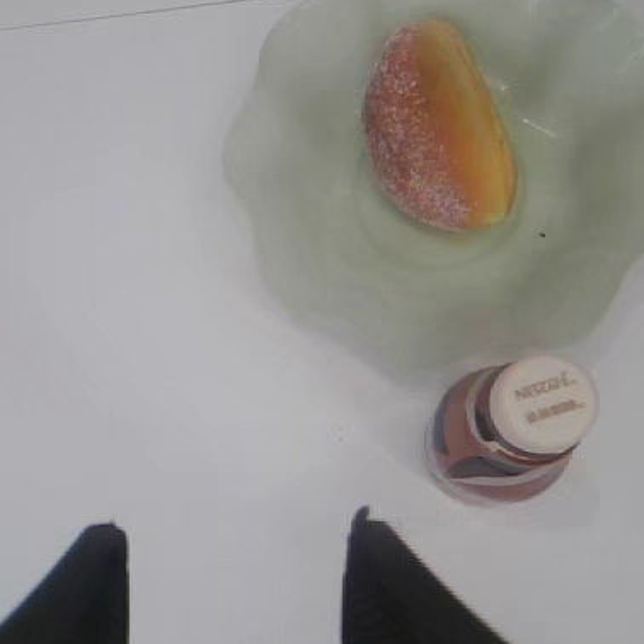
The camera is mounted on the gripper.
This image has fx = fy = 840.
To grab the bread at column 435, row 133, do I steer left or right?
right

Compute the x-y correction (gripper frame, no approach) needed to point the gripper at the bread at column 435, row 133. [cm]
9.9 right, 3.1 up

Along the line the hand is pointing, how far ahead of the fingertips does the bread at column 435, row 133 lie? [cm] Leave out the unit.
31.5

